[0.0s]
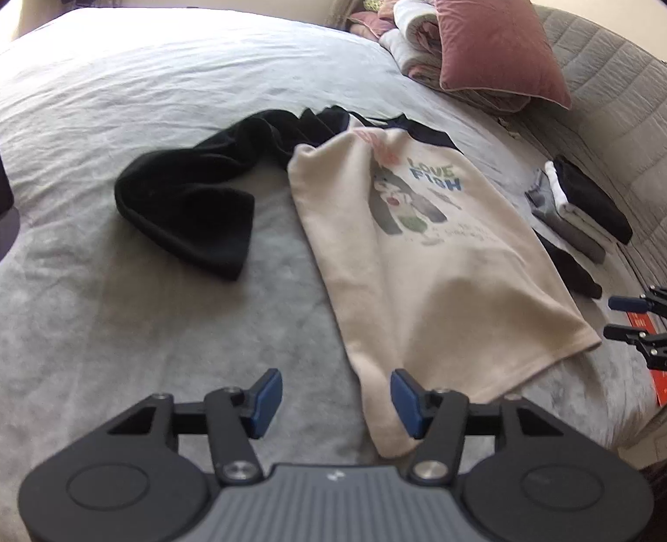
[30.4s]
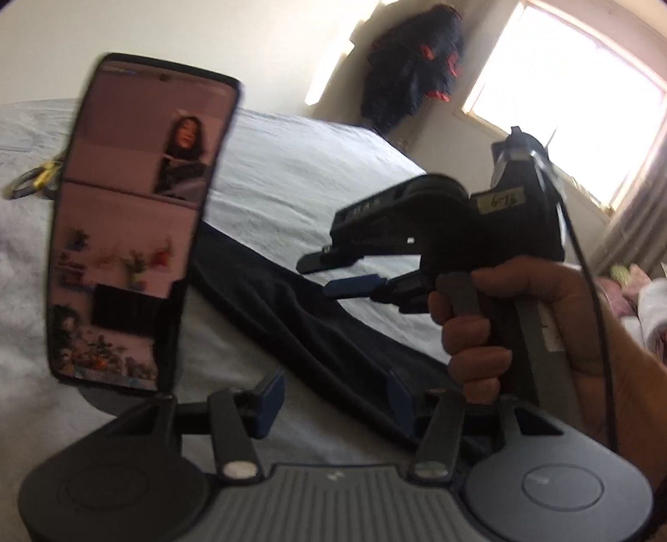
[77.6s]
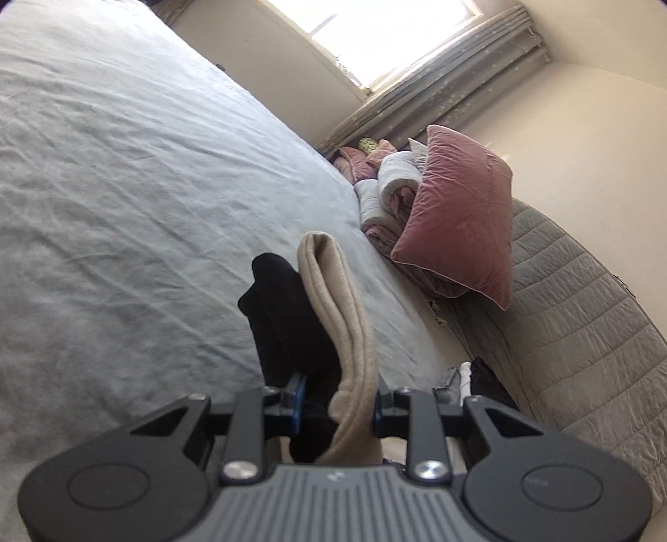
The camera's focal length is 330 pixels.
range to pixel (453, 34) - 77.0 inches.
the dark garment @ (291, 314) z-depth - 6.2 inches.
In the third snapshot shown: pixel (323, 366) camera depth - 5.8 inches.
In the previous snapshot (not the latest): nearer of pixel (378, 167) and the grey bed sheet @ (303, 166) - The grey bed sheet @ (303, 166).
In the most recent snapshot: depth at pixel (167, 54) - 30.1 inches.
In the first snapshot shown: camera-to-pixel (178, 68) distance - 17.5 inches.
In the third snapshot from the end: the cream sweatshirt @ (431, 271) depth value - 10.6 inches.
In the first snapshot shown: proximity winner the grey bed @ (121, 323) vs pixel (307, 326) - The grey bed @ (121, 323).
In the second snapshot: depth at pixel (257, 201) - 17.6 inches.
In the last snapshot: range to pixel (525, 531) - 1.4 inches.
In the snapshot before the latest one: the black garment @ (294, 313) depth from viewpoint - 11.0 inches.
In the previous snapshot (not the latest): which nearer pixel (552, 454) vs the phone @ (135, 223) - Pixel (552, 454).
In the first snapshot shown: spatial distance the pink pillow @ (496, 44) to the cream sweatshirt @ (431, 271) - 33.1 inches.
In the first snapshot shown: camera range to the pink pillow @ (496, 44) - 26.1 inches.
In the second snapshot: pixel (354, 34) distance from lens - 70.5 inches.
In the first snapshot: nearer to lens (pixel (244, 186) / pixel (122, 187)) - Pixel (122, 187).
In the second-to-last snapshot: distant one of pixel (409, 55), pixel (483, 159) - Pixel (483, 159).
